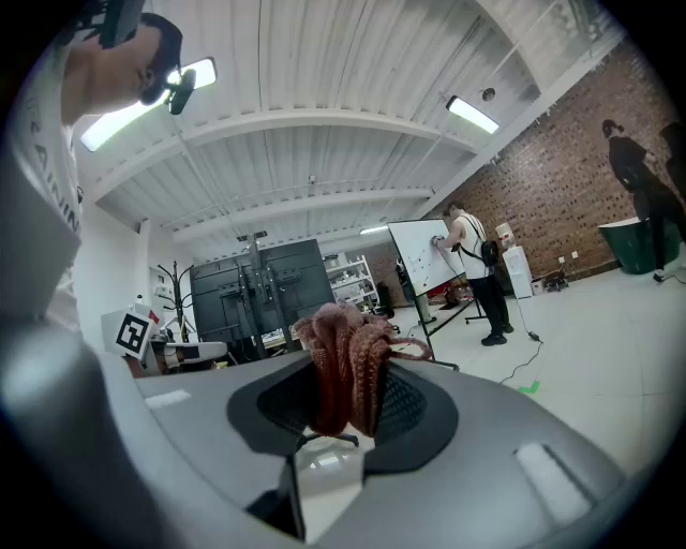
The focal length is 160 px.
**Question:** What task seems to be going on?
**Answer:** A gripper appears to be picking up or holding a piece of soft fabric.

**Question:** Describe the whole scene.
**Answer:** This is a wide fisheye view of a large room with a white arched ceiling, a pale floor and a brick wall on the right. A person stands at a whiteboard, another is close to the camera on the left, and dark figures are by the wall at far right. In the foreground, a grey gripper has something textured and reddish-brown between its jaws.

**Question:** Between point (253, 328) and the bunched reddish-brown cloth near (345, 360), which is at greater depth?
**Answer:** Farther: point (253, 328)

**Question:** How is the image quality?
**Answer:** Bright but slightly soft, with fisheye distortion and dark corners

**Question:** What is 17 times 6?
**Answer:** 102

